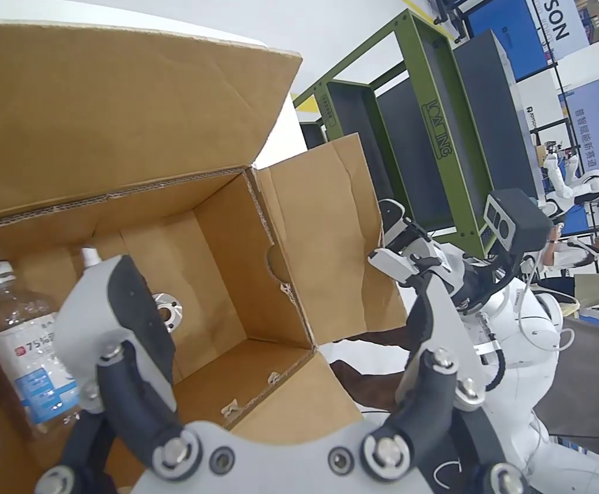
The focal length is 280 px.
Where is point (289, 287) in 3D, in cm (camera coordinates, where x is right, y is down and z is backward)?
(-1.2, 4.8, -32.9)

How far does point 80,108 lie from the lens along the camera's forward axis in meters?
0.148

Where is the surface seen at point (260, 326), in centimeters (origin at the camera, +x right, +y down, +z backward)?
(-5.6, 11.4, -39.6)

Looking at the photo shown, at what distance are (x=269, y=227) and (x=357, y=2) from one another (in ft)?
10.007

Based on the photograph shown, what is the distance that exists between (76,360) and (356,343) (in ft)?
5.331

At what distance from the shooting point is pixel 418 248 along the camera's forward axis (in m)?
0.337

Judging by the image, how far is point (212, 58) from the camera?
0.569 ft

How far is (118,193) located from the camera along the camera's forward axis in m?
0.228

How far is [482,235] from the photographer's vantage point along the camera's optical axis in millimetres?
843

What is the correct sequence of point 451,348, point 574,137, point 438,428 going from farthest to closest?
point 574,137 > point 451,348 > point 438,428

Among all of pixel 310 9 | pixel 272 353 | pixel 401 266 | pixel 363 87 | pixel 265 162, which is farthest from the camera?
pixel 310 9

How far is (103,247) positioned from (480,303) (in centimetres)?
45.5

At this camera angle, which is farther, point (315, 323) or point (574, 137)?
point (574, 137)

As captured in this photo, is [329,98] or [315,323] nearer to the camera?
[315,323]

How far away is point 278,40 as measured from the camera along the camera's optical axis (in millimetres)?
1648

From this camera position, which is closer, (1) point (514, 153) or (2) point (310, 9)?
(1) point (514, 153)

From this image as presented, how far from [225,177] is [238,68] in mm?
132

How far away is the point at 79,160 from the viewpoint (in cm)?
17.7

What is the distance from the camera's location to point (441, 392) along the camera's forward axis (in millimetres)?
70

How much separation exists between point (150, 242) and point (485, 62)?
1.330 metres

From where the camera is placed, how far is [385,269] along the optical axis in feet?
1.010

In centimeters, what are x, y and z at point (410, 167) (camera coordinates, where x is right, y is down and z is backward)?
(48.4, -34.5, -125.8)

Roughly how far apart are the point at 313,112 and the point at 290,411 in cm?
165.3
